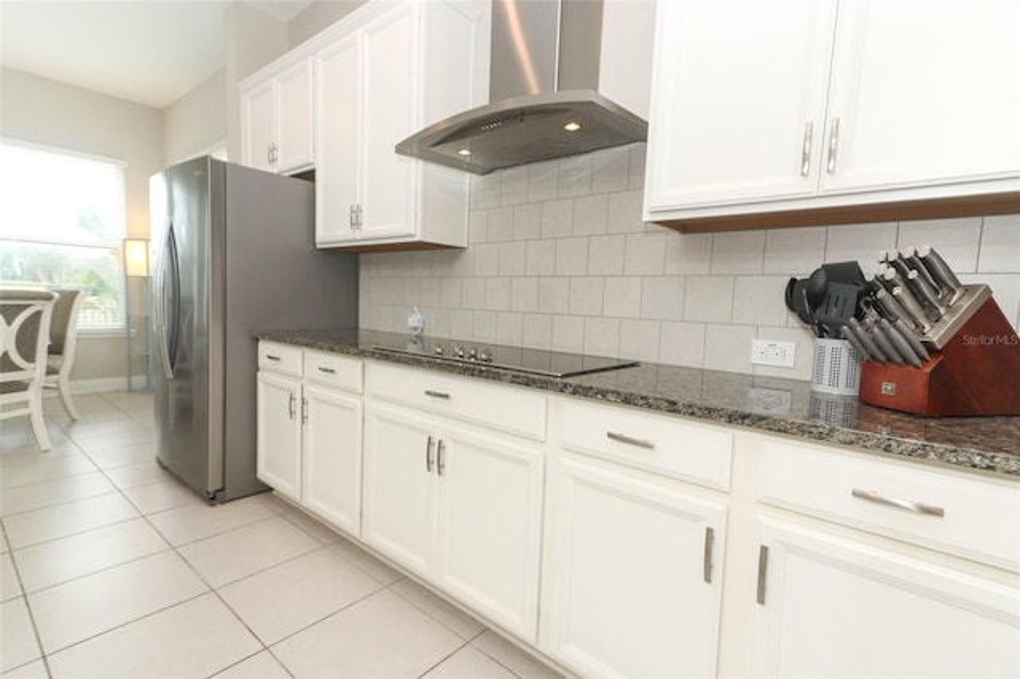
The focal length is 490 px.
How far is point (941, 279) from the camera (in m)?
1.063
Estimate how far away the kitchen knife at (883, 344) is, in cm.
105.7
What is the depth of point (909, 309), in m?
1.064
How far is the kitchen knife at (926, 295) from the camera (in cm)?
106.8
